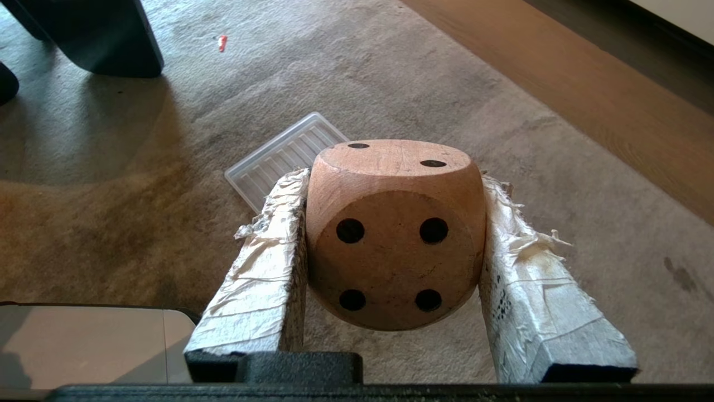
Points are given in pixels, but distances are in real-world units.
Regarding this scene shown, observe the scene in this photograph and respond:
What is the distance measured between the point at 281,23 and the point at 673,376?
1242 millimetres

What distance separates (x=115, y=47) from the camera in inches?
34.17

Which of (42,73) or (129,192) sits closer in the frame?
(129,192)

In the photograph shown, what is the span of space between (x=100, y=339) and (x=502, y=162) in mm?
816

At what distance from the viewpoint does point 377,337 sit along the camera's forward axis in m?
0.66

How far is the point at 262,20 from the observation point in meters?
1.07

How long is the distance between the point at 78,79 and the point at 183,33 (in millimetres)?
307

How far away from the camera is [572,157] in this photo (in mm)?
851

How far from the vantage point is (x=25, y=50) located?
100.9 centimetres

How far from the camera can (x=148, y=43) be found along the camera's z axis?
2.808 feet

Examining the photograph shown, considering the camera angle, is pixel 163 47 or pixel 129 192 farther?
pixel 163 47

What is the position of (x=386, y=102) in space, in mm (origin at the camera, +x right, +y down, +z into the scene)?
(77, -261, 924)

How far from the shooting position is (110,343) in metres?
0.42

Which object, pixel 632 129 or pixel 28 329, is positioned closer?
pixel 28 329

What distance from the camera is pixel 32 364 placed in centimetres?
41.5

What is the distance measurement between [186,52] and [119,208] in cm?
49.3

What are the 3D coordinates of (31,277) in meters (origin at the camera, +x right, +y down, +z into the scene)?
(-0.654, 0.149, 0.714)

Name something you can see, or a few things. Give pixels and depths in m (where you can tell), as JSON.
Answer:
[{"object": "tan die", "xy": [393, 234]}, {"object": "carpet", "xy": [502, 101], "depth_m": 0.930}]
